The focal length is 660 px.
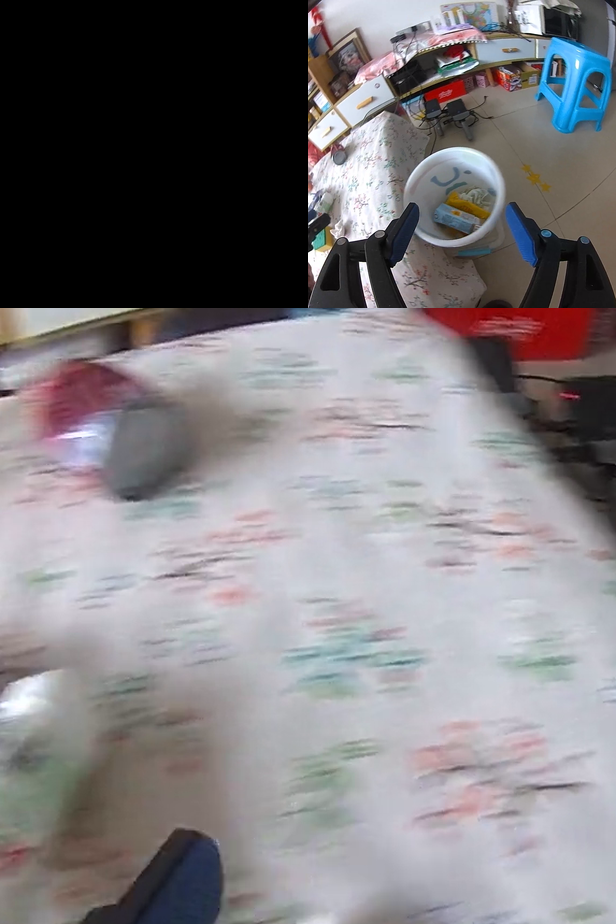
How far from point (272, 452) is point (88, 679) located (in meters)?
0.142

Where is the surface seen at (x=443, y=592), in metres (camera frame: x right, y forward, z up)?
(0.053, 0.256, 0.009)

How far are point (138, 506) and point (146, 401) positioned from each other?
0.161 feet

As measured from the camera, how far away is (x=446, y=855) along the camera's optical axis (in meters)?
0.191

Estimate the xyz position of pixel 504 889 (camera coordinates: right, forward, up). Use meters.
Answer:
(0.057, 0.182, -0.083)

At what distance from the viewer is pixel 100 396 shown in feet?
1.027

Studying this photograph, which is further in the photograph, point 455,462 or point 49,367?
point 49,367

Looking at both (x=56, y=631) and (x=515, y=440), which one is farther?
(x=515, y=440)

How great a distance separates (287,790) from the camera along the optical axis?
21.2cm

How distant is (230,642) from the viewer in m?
0.252

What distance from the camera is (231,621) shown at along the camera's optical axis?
10.18 inches

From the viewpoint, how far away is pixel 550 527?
0.896 ft

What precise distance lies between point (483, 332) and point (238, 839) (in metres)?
0.882

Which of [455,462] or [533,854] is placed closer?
[533,854]

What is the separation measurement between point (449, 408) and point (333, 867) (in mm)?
242

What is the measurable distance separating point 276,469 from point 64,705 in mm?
157

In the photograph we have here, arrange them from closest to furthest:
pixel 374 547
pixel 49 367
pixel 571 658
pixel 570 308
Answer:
1. pixel 571 658
2. pixel 374 547
3. pixel 49 367
4. pixel 570 308

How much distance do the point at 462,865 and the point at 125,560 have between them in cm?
19.0

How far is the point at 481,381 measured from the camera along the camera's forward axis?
35.6 cm

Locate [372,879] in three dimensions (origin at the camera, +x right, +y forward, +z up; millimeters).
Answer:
(17, 190, -80)

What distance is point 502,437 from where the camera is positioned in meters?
0.315

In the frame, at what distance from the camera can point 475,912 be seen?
0.587ft

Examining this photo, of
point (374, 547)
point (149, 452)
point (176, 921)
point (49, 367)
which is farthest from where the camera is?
point (49, 367)
